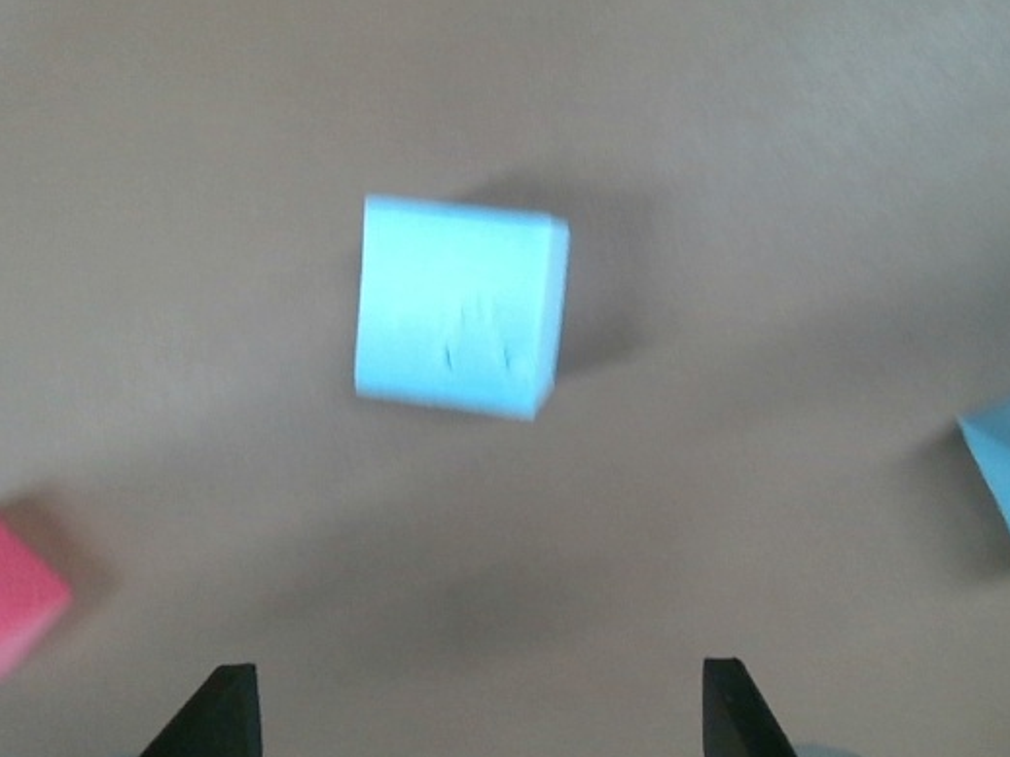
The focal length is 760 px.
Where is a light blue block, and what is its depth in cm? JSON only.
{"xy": [464, 281], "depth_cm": 23.1}
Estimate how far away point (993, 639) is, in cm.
28.9
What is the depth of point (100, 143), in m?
0.303
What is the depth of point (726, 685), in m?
0.134
